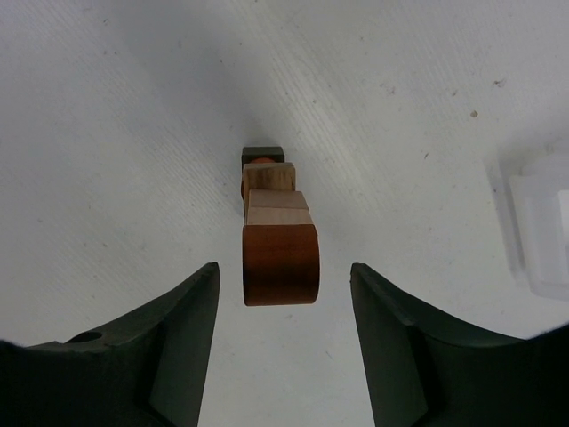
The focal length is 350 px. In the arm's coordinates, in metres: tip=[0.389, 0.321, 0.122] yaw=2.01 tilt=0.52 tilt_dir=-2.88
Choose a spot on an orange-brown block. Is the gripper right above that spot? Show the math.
Orange-brown block: pixel (281, 257)
Spot straight below the gripper: (288, 261)
Error right in the image: about -0.003 m
Error up in the image: about 0.005 m
Image right, in the arm's axes = (cos(yaw), sin(yaw)) = (cos(2.01), sin(2.01)) = (-0.425, 0.905)
Image up, in the arm's axes = (-sin(yaw), cos(yaw)) = (-0.905, -0.425)
Move = error right * image right + error up * image up = -0.003 * (-0.425, 0.905) + 0.005 * (-0.905, -0.425) = (-0.003, -0.005) m
Goal = tip + move = (0.389, 0.321) + (-0.003, -0.005) = (0.386, 0.316) m
Length of the move = sqrt((-0.003)^2 + (-0.005)^2) = 0.006 m
Lined up (within 0.02 m)? 0.006 < 0.02, so yes
